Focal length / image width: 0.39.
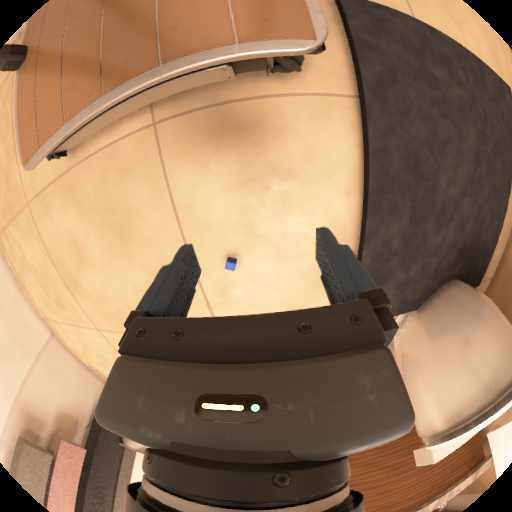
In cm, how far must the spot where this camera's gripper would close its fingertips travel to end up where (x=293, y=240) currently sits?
26.6

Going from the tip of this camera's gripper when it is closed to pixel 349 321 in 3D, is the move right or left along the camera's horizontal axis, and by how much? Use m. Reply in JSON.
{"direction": "right", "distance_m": 0.031}

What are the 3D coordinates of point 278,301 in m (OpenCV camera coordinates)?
(0.058, 0.117, 0.498)

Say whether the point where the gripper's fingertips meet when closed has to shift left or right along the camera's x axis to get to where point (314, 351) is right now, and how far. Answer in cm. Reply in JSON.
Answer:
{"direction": "right", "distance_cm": 1.8}

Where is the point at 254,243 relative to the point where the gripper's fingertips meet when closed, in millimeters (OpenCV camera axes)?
(-2, -22, 258)

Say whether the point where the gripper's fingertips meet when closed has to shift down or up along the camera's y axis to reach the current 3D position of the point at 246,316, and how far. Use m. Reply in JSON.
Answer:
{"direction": "down", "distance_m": 0.025}

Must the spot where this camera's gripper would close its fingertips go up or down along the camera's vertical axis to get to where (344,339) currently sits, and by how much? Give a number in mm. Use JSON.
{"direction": "down", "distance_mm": 29}

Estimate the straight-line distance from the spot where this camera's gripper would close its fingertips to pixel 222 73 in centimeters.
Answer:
23.4

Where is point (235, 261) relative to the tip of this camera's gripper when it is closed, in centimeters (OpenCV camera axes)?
(-4.2, 1.6, 26.5)

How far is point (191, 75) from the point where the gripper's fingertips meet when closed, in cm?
22.8

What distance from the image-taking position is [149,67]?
131 millimetres

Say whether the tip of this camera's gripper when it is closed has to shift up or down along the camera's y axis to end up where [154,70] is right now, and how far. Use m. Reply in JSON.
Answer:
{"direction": "up", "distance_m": 0.211}

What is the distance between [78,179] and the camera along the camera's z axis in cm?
32.0

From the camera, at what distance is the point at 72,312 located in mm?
599

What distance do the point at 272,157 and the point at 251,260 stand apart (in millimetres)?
219

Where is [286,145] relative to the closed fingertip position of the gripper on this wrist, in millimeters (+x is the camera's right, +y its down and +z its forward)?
(54, -189, 154)

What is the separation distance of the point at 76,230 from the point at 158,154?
350 mm

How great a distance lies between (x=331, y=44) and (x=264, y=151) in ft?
0.868

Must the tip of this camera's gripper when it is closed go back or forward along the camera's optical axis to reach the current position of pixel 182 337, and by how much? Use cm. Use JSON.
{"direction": "back", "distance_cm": 9.2}

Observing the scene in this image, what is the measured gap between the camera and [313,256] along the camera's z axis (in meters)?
0.426
